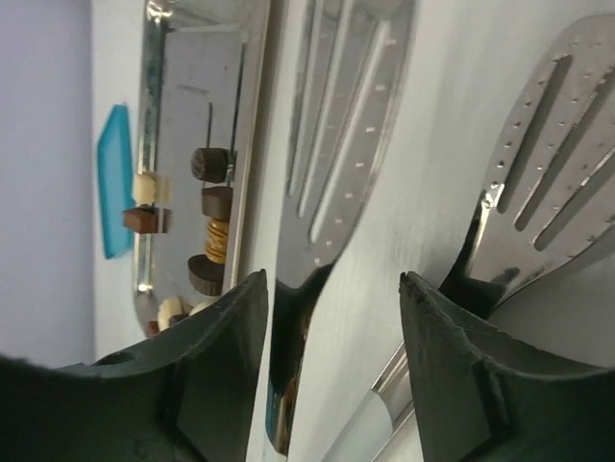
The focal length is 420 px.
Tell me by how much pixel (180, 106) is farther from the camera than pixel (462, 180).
About 228 millimeters
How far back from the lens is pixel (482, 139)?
About 123 millimeters
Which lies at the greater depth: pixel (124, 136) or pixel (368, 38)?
Pixel (124, 136)
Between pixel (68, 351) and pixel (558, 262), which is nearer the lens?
Pixel (558, 262)
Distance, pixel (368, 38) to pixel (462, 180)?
About 74 millimeters
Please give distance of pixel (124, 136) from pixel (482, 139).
About 511 millimeters
